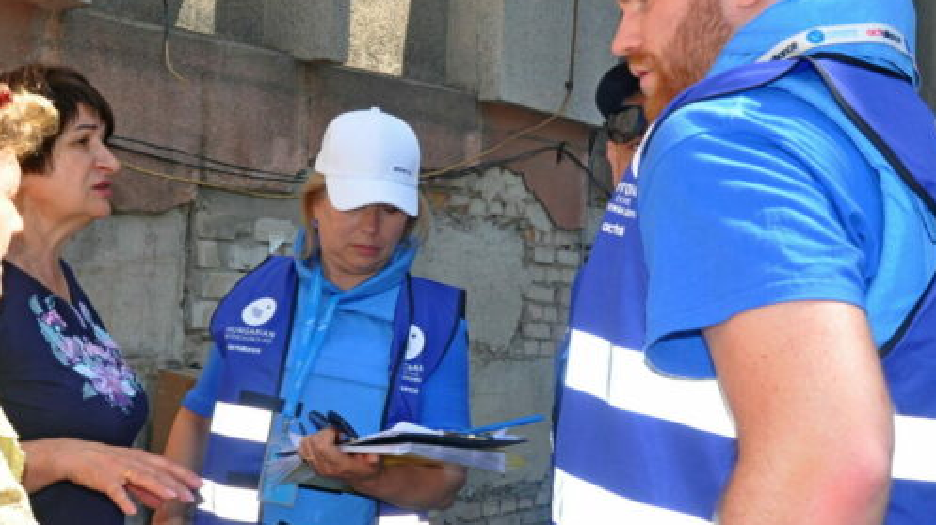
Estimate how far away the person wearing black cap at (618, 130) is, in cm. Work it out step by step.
Edge pixels: (621, 61), (614, 184)
True size ≈ 35.6 cm
Size in the image = sqrt((621 - 614)^2 + (184 - 61)^2) = 123 px
Focal length ≈ 1090 px
Distance = focal length * true size / size in the image = 1090 * 35.6 / 123 = 315.5 cm
